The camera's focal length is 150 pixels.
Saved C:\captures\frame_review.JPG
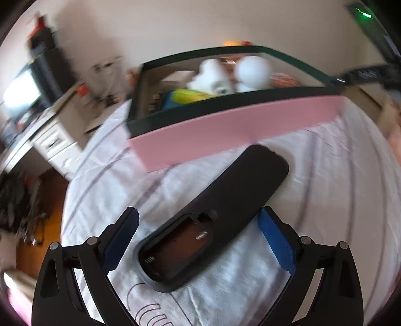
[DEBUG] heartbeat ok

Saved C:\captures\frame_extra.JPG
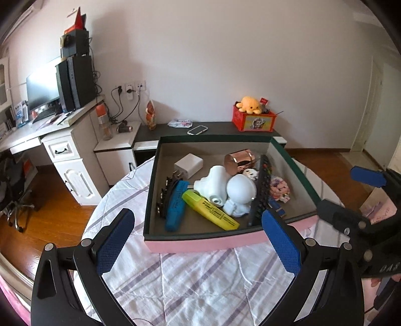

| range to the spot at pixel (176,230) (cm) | 21.6 |
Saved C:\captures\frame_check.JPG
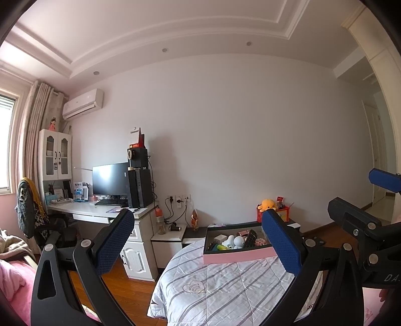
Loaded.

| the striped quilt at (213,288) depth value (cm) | 33.5 |
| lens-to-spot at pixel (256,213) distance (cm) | 159.3 |
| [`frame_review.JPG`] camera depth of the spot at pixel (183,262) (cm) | 8.4 |
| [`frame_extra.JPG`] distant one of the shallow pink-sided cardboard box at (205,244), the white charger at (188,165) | white charger |
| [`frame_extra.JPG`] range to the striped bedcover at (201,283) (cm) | 15.7 |
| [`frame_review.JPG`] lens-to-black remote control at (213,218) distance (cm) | 9.9 |
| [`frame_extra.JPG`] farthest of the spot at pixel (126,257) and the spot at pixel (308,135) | spot at pixel (308,135) |
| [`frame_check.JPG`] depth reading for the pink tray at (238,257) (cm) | 46.5 |
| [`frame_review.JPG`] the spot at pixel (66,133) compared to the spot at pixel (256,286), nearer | spot at pixel (256,286) |
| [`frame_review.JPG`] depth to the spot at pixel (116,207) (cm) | 12.5 |
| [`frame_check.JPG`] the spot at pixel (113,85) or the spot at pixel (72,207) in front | spot at pixel (72,207) |
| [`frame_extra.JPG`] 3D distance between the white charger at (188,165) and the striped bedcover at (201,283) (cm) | 21.4 |
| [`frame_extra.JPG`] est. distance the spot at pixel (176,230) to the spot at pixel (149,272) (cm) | 7.7 |
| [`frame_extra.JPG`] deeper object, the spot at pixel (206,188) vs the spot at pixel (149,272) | spot at pixel (206,188) |
